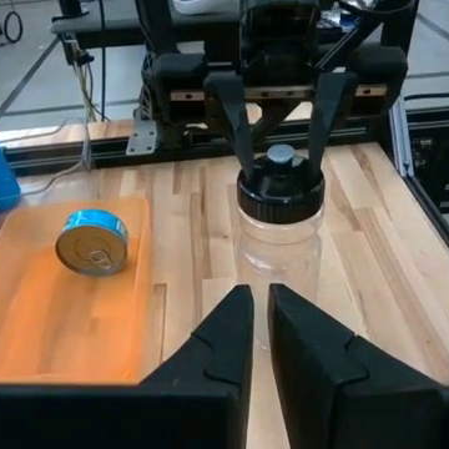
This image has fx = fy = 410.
Prompt: Is the breadth of the small can smaller than 200mm? (yes/no)
Response: yes

